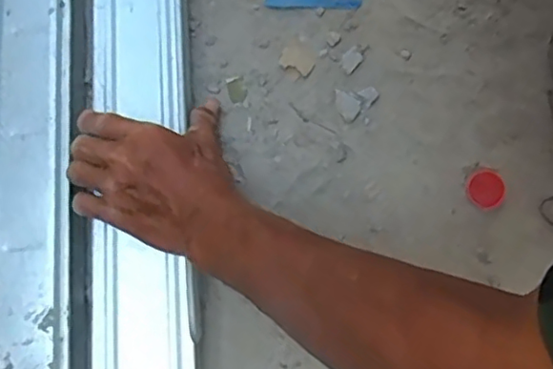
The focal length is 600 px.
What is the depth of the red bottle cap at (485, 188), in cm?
50.2
